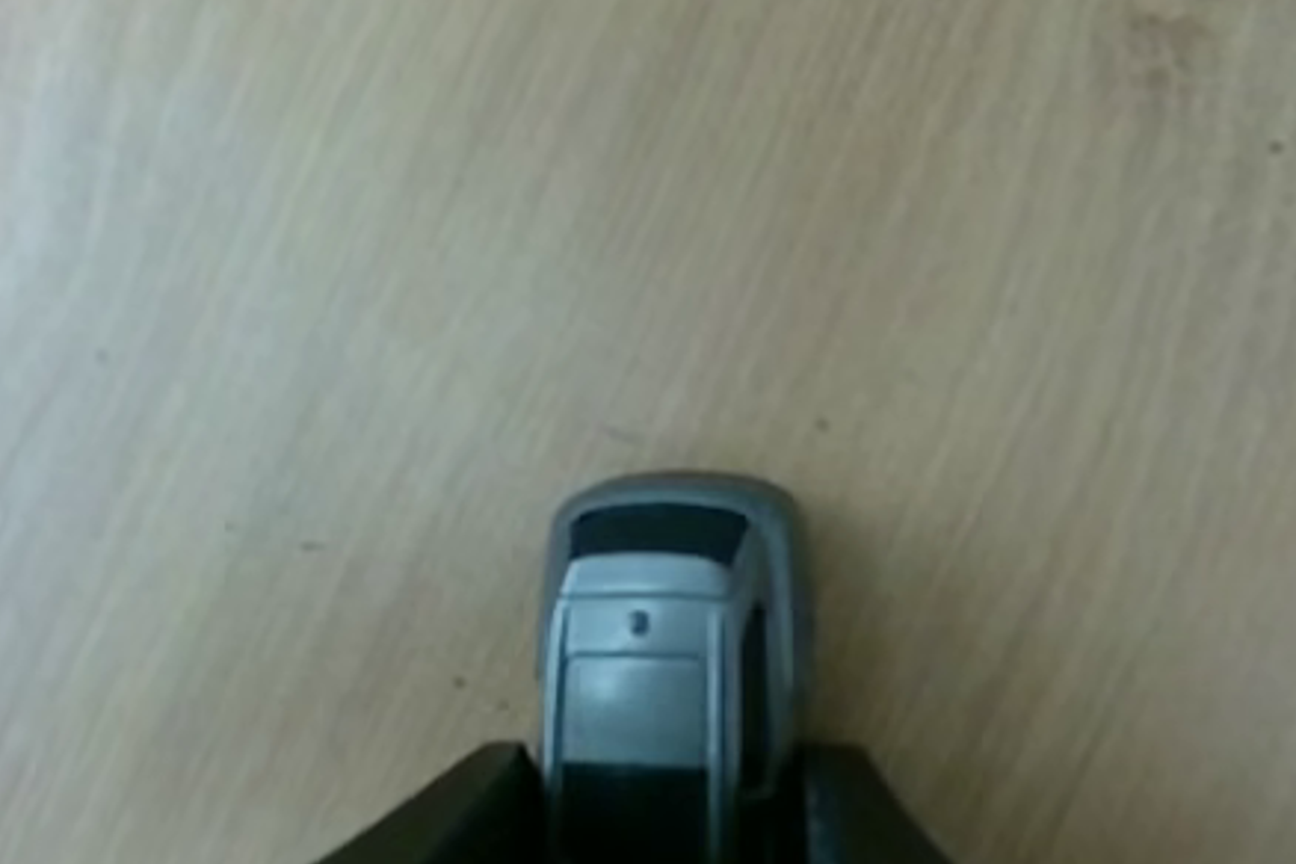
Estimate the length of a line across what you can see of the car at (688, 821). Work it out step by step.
Physical span ≈ 2.1 cm
Edge pixels: (549, 817), (783, 824)
Span in pixels = √((783 − 549)² + (824 − 817)²) = 234 px
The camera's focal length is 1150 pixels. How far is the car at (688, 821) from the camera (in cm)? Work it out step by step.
Depth = focal length × physical span / span in pixels = 1150 × 2.1 / 234 = 10.3 cm
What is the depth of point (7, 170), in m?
0.132
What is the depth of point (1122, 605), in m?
0.112
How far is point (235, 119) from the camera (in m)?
0.128
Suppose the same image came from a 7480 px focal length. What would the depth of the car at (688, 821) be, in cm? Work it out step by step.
Depth = focal length × physical span / span in pixels = 7480 × 2.1 / 234 = 67.1 cm
